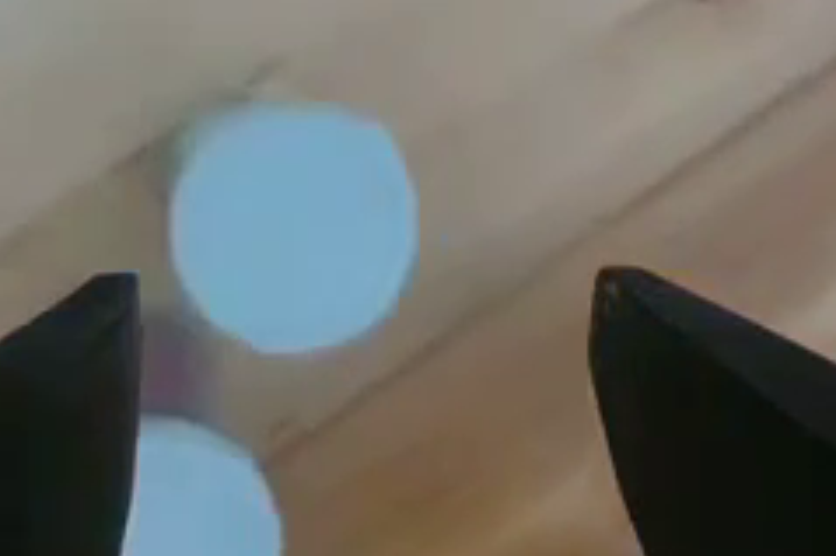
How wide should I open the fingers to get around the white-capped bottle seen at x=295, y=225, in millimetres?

25 mm wide.

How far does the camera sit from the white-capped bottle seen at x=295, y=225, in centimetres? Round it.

Estimated at 12 cm.

